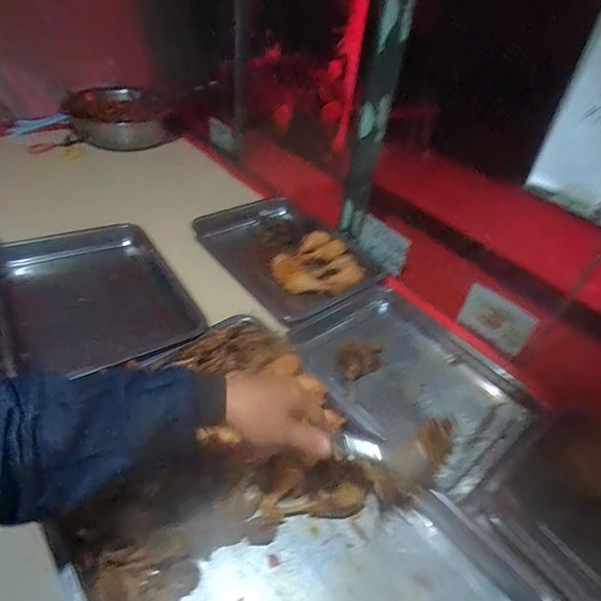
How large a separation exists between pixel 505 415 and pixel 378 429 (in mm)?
230

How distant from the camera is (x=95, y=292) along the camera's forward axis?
0.803 metres

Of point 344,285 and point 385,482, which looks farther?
point 344,285

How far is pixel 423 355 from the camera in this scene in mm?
762

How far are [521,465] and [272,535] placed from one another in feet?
1.220

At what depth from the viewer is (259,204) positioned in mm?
1070

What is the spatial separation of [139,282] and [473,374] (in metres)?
0.661

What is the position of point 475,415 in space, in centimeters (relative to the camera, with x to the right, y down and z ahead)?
(29.0, 19.0, 67.1)

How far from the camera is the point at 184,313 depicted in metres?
0.873

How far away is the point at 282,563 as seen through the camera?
19.01 inches

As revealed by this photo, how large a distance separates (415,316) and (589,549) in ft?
1.415

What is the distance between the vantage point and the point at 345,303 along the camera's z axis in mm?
808

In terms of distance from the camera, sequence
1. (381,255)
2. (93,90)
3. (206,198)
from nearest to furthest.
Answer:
(381,255), (93,90), (206,198)

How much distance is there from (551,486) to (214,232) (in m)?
0.796

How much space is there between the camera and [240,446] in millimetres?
554

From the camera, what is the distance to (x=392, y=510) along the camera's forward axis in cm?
53.9

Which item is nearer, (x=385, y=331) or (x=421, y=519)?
(x=421, y=519)

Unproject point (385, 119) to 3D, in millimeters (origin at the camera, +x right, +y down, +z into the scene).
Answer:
(173, -368, 829)

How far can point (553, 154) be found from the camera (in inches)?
22.63

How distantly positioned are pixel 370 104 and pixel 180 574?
0.840m

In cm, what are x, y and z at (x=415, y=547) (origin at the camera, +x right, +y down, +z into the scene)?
(14.5, 31.2, 51.3)

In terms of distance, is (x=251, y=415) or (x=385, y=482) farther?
(x=385, y=482)

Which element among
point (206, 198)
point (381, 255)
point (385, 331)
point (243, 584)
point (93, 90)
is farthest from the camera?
point (206, 198)
